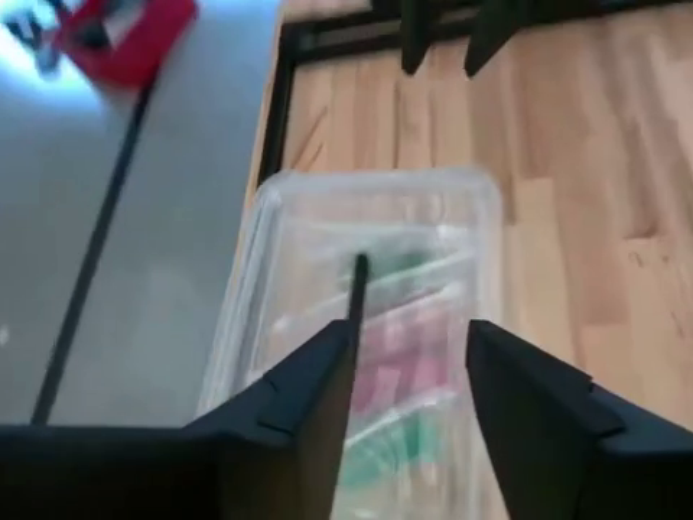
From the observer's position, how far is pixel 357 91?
604 millimetres

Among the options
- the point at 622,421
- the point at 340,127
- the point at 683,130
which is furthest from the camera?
the point at 340,127

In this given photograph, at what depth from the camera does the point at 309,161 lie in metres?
0.58

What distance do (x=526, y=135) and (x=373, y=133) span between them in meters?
0.18

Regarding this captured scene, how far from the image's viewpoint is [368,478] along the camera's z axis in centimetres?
41.0

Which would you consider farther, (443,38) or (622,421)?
(443,38)

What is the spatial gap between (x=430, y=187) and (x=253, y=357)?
0.875 ft

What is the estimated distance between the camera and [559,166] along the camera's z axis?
48.3 cm

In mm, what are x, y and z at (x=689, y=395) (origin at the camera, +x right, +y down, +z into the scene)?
(281, 111, 370)

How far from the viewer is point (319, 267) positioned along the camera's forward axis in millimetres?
522

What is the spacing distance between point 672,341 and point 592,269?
8.8 centimetres

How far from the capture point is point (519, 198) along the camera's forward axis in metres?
0.48

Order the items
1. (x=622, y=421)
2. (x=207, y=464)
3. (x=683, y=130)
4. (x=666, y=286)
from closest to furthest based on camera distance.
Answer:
(x=207, y=464) → (x=622, y=421) → (x=666, y=286) → (x=683, y=130)

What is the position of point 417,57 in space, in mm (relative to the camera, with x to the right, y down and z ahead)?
(52, -146, 335)

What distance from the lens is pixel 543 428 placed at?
0.07m

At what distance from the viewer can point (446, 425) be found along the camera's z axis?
16.23 inches

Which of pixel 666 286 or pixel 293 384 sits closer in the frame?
pixel 293 384

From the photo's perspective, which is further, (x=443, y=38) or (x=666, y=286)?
(x=443, y=38)

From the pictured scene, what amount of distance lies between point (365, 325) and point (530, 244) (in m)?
0.18

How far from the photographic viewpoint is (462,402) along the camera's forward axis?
16.38 inches

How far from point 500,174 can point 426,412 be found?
26.1 cm

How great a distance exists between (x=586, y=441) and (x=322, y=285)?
455 millimetres

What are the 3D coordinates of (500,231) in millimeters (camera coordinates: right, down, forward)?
(157, -29, 472)
